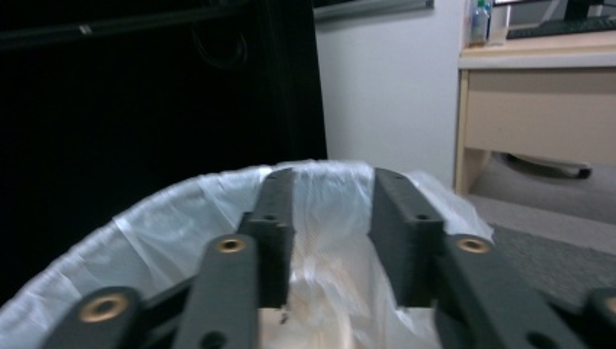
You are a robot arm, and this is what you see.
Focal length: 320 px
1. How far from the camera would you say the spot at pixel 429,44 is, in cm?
roughly 130.1 centimetres
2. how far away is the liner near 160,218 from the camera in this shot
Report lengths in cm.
roughly 23.5 centimetres
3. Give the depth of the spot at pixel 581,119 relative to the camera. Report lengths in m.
roughly 1.115 metres
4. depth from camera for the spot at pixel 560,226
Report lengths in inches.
roughly 53.2 inches
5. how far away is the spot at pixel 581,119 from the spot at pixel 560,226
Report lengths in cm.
roughly 49.2 centimetres
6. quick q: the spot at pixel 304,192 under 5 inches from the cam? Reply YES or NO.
NO
